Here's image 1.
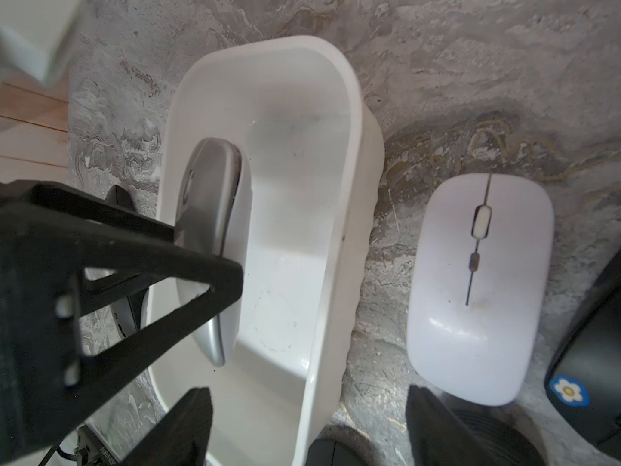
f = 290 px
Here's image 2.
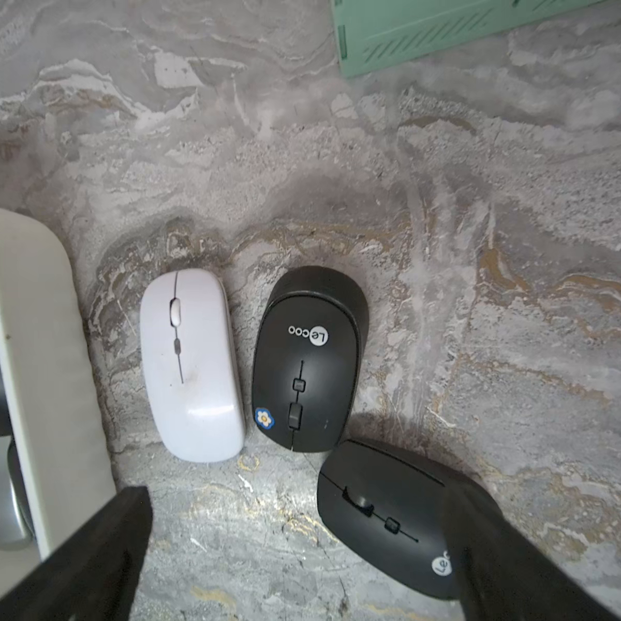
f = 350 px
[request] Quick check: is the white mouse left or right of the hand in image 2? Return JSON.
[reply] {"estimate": "left"}
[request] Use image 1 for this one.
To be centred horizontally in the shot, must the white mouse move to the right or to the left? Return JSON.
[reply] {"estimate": "left"}
